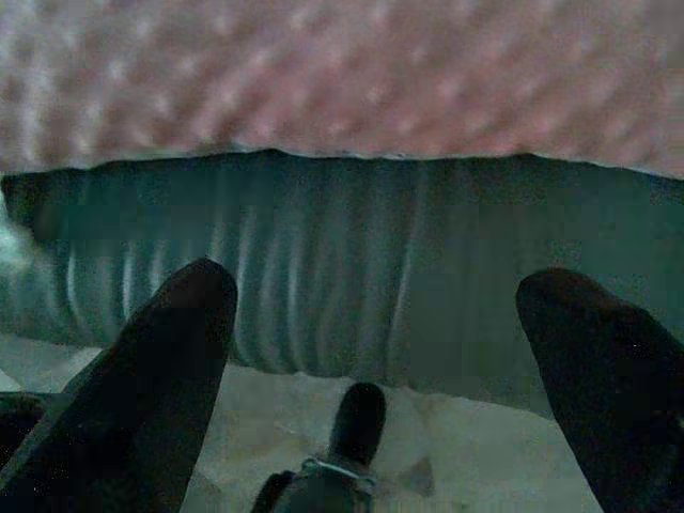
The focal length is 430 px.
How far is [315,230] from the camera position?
200mm

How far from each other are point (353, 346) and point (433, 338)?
0.133 feet

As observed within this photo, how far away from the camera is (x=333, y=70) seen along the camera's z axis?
0.14 meters

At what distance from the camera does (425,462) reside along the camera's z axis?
0.63m

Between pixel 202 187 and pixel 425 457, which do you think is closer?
pixel 202 187

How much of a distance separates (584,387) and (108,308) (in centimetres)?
22.4

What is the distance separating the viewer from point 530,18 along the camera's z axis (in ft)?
0.44

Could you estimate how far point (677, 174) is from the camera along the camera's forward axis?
174mm

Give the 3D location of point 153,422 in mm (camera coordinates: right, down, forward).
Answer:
(-26, 24, 60)

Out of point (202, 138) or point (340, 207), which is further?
point (340, 207)

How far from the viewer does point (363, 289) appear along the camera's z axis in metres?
0.20

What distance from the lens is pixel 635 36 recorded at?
13.7 centimetres

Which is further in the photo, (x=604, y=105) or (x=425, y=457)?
(x=425, y=457)

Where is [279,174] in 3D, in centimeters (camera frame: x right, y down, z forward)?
(-2.9, -3.7, 20.2)

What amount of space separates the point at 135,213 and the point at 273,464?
55.2 centimetres

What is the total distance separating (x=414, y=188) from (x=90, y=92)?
131mm

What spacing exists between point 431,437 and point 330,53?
1.999 ft

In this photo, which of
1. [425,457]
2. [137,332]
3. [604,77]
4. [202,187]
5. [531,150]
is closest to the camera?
[137,332]

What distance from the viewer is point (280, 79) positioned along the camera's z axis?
14.6cm

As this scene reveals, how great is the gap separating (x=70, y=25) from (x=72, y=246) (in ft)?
0.38

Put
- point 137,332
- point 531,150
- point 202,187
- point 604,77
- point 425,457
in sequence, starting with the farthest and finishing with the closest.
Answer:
point 425,457, point 202,187, point 531,150, point 604,77, point 137,332

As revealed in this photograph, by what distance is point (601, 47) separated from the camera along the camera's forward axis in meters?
0.14

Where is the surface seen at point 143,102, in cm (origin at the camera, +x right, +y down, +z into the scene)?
(-7.0, -5.4, 15.4)
